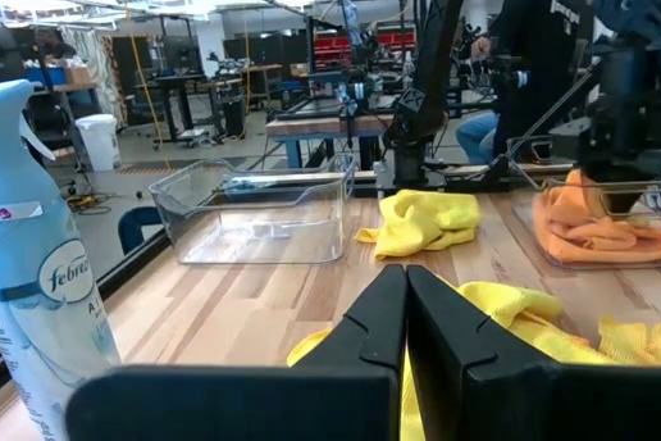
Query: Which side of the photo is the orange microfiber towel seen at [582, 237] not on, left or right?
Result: left
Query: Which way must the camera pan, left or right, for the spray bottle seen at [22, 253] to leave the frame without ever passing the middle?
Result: right
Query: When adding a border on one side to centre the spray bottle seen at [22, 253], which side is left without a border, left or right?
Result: right
